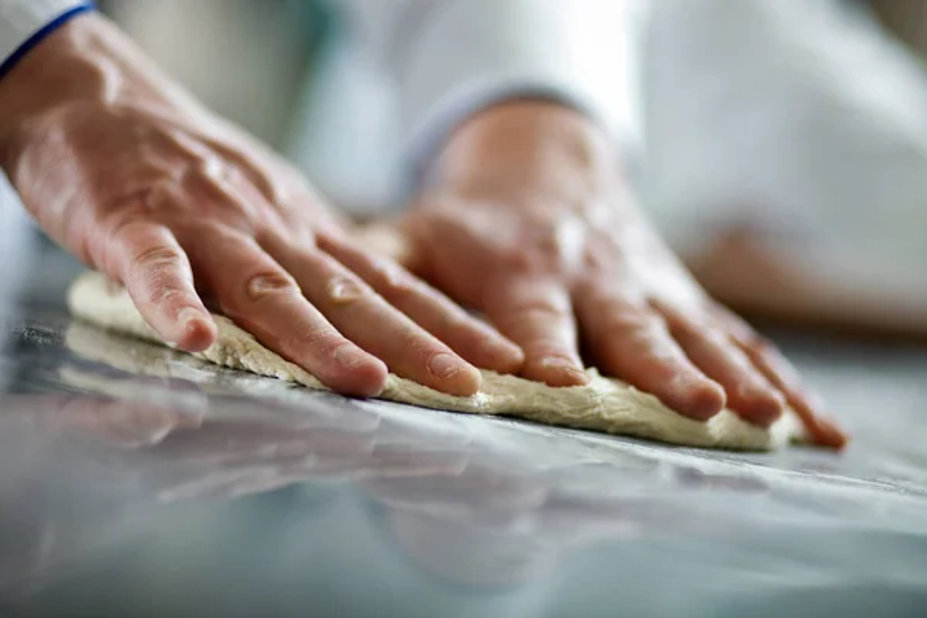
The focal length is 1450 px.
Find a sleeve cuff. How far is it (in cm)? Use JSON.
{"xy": [476, 104], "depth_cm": 57.3}
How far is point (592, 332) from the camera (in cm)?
42.2
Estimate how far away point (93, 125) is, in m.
0.40
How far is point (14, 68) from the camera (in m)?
0.41
